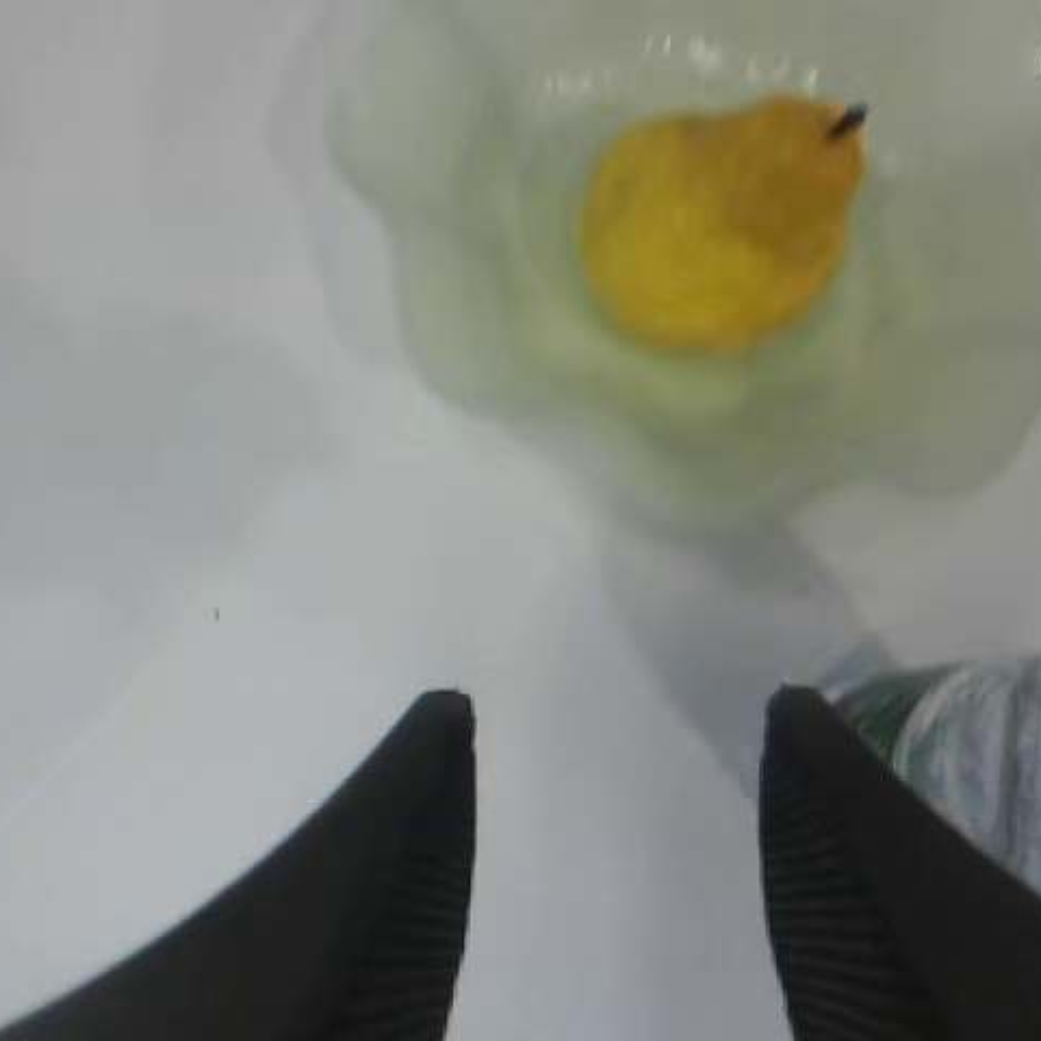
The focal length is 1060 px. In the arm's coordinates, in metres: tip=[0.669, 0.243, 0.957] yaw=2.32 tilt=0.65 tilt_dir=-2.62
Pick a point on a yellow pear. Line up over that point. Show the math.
Yellow pear: pixel (721, 220)
Going straight down, the gripper lands at: (502, 769)
Gap right in the picture ≈ 0.046 m
Gap up in the picture ≈ 0.135 m
Picture right, in the arm's axes = (cos(yaw), sin(yaw)) = (cos(2.32), sin(2.32)) = (-0.681, 0.732)
Picture up, in the arm's axes = (-sin(yaw), cos(yaw)) = (-0.732, -0.681)
Move = gap right * picture right + gap up * picture up = 0.046 * (-0.681, 0.732) + 0.135 * (-0.732, -0.681) = (-0.130, -0.058) m
Target = tip + move = (0.669, 0.243) + (-0.130, -0.058) = (0.539, 0.185) m
Distance to move = sqrt((-0.130)^2 + (-0.058)^2) = 0.142 m
Lined up before the move (within 0.02 m)? 0.142 >= 0.02, so no
